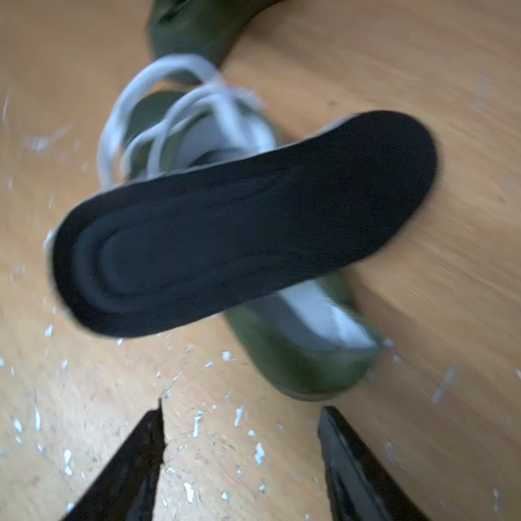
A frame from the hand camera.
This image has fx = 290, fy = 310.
The black insole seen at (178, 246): how do the jaws need to move on all three axes to get there? A rough figure will do. Don't use digits. Answer: Left: three centimetres, then up: three centimetres, then forward: seven centimetres
The shoe seen at (189, 26): how do the jaws need to move on all three axes to get there? A rough figure will do. Don't use digits. Answer: Left: four centimetres, then up: fourteen centimetres, then forward: twenty-five centimetres
